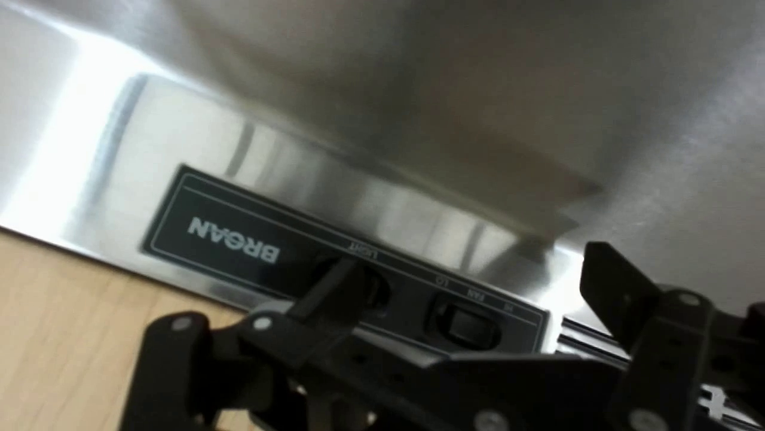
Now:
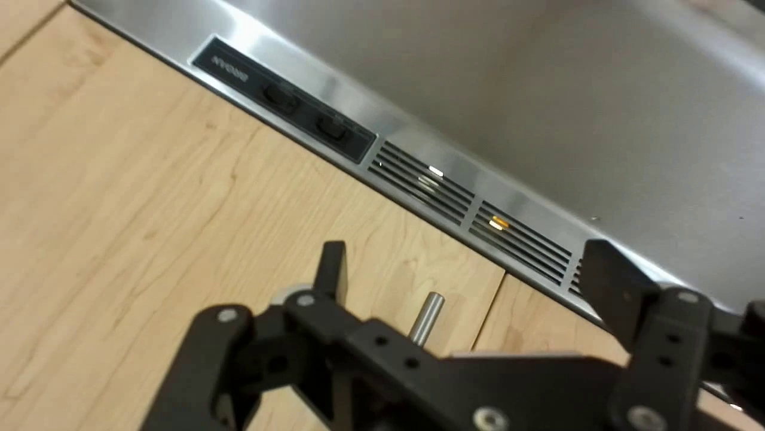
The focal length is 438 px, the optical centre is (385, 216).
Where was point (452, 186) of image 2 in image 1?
hidden
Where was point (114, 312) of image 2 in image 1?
out of view
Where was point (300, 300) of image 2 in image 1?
on the gripper
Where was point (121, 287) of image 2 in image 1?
out of view
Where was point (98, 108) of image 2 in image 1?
out of view
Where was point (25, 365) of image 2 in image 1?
out of view
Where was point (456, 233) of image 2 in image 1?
out of view
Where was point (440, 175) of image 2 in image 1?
hidden
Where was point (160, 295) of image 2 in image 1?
out of view
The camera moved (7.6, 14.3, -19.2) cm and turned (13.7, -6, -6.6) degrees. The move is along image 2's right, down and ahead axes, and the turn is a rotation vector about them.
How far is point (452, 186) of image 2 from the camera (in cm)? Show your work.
In image 1: hidden, so can't triangulate
Depth by eye ≈ 34.1 cm
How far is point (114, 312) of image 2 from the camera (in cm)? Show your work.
In image 1: out of view, so can't triangulate
Depth by eye ≈ 27.0 cm
